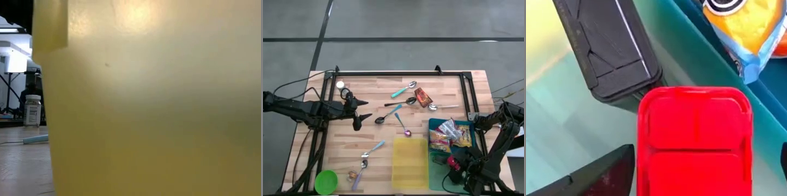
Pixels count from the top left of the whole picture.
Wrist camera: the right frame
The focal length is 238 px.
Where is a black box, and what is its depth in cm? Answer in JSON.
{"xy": [606, 46], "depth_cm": 10.0}
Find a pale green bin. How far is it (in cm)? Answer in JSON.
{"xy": [526, 132], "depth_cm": 18.1}
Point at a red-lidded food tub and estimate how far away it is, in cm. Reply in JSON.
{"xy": [694, 165], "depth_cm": 9.8}
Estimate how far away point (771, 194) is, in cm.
17.6
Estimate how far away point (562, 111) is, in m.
0.183
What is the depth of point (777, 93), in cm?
17.9
